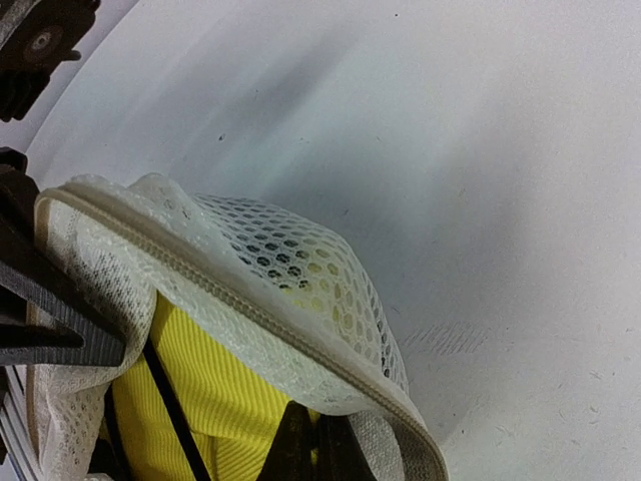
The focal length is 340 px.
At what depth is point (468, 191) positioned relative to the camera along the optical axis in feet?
0.543

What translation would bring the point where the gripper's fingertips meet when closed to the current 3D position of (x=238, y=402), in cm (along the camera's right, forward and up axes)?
(-3.2, 3.9, -1.7)

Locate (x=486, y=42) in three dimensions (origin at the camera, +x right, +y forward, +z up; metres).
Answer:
(0.114, 0.182, 0.131)

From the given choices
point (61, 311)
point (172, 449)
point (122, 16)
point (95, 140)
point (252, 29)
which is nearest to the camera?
point (61, 311)

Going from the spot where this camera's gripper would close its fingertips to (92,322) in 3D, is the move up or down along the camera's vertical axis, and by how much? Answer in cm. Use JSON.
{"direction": "up", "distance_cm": 2.6}

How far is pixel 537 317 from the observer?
13.9 centimetres

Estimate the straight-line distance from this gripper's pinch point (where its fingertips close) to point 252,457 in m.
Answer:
0.067

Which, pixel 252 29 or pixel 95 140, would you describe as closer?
pixel 252 29

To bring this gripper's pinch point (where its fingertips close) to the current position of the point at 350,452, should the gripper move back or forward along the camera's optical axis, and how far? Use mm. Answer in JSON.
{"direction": "back", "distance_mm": 29}

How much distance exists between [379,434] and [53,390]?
0.127 meters

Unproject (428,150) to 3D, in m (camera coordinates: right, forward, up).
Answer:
(0.063, 0.178, 0.050)

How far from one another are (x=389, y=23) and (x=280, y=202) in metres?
0.153

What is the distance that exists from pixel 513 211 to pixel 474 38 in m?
0.124

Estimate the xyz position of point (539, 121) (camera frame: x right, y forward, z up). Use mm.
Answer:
(129, 160, 68)

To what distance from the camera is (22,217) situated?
0.317 ft

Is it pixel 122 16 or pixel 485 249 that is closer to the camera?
pixel 485 249

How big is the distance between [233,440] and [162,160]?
203 millimetres

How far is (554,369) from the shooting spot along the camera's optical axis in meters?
0.130

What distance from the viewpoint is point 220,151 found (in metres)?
0.226

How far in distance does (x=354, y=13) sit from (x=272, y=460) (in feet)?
0.902

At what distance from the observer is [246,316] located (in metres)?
0.065

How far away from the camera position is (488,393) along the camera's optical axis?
13.8 cm

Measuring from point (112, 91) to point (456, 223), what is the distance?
0.358 metres

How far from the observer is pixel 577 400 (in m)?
0.121

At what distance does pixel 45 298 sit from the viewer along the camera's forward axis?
0.083 meters

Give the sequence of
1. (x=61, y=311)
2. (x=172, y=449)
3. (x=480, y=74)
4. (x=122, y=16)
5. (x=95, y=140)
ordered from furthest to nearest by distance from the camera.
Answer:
(x=122, y=16), (x=95, y=140), (x=480, y=74), (x=172, y=449), (x=61, y=311)

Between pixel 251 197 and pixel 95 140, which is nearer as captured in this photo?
pixel 251 197
